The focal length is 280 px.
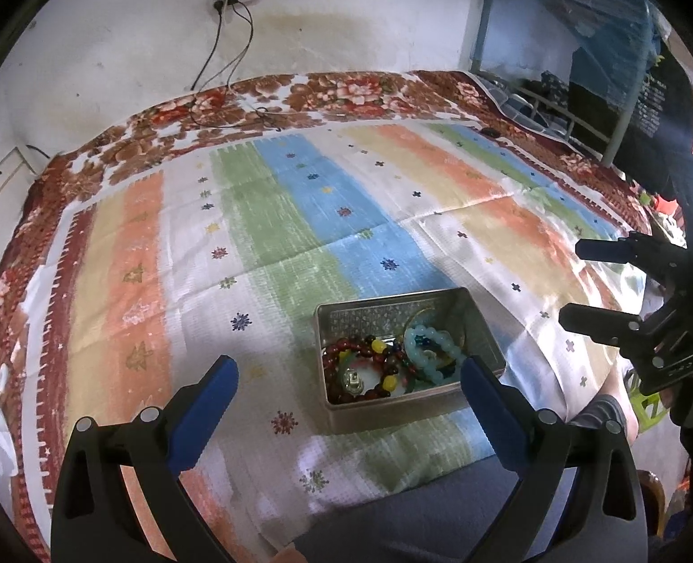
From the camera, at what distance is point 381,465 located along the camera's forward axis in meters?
0.190

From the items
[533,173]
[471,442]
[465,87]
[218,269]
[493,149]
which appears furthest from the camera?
[465,87]

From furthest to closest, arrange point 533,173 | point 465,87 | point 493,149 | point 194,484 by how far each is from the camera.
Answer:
1. point 465,87
2. point 493,149
3. point 533,173
4. point 194,484

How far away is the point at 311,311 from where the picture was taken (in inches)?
11.58

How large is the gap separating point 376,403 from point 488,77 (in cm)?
159.2

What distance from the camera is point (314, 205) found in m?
0.413

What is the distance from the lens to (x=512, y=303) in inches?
12.16

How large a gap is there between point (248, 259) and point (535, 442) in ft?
1.117

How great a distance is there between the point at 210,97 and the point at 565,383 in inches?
46.23

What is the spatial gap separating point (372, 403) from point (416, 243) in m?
0.259

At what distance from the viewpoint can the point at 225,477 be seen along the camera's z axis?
172mm

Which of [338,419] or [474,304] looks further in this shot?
[474,304]

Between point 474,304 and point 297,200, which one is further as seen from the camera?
point 297,200

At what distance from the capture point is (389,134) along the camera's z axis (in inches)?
25.38

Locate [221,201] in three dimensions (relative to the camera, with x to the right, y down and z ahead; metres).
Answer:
(-0.210, -0.134, 0.412)

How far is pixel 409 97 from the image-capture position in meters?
0.878

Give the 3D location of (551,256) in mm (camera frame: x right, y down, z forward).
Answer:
(346, -43, 368)

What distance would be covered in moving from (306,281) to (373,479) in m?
0.224

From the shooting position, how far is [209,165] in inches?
19.45

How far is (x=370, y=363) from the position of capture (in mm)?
257

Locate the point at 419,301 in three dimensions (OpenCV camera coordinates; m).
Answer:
(0.066, 0.018, 0.242)

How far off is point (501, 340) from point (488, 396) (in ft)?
0.748

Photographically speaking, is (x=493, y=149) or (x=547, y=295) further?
(x=493, y=149)
